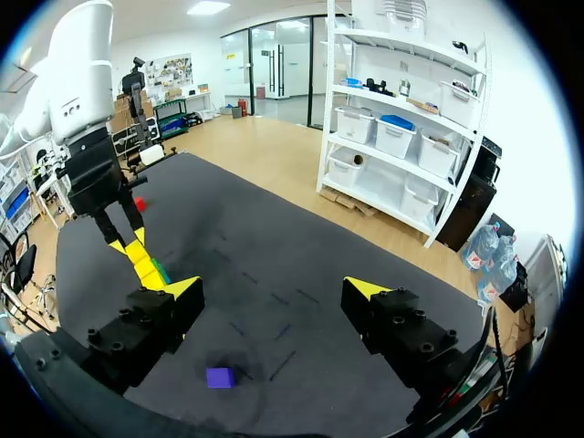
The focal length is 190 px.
> Is the spot at pixel (318, 130) at less than 5.8ft from the camera?
1) No 2) Yes
1
> The light wooden floor at (275, 146) is less than 4ft from camera, true?
1) No 2) Yes
1
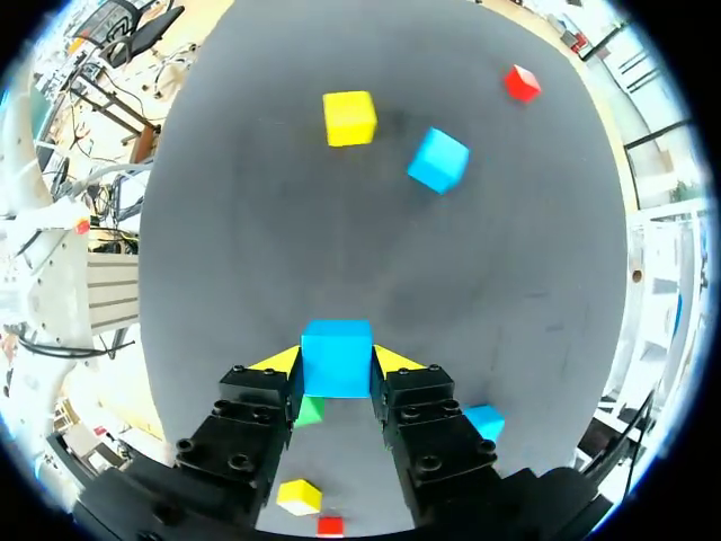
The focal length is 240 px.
> Is the blue cube at (338, 357) at less than 0.16ft from the camera?
1) No 2) Yes
1
> The spot at pixel (421, 195) is less than 0.3ft from camera, true?
1) No 2) Yes
1
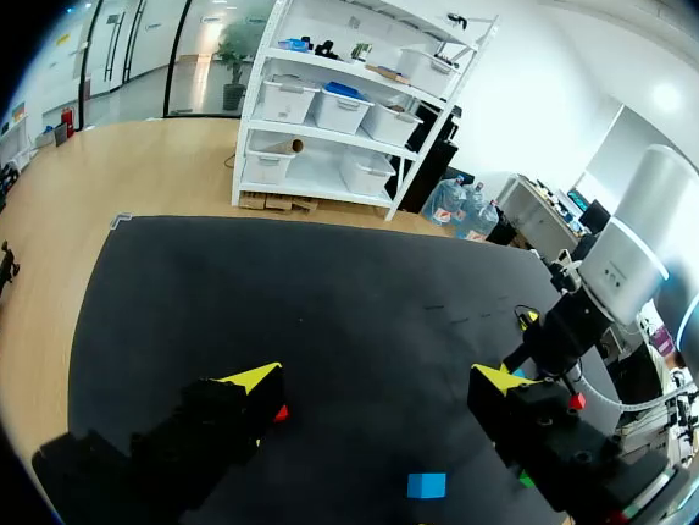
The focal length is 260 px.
> Is the spot at pixel (256, 159) at less than 6.2ft from the camera?
1) No 2) Yes
2
> The spot at pixel (572, 237) is less than 4ft from camera, true?
1) Yes 2) No
2
